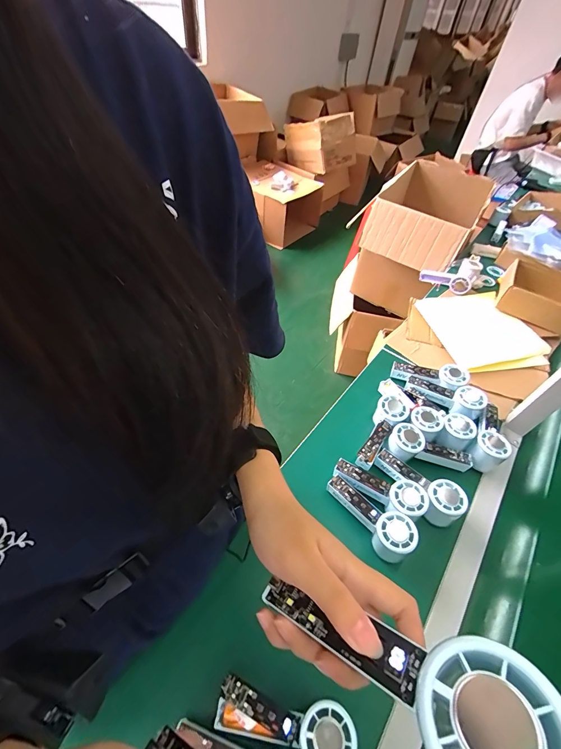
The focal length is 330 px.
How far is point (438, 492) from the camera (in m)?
0.53
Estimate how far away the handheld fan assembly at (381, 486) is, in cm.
54.3
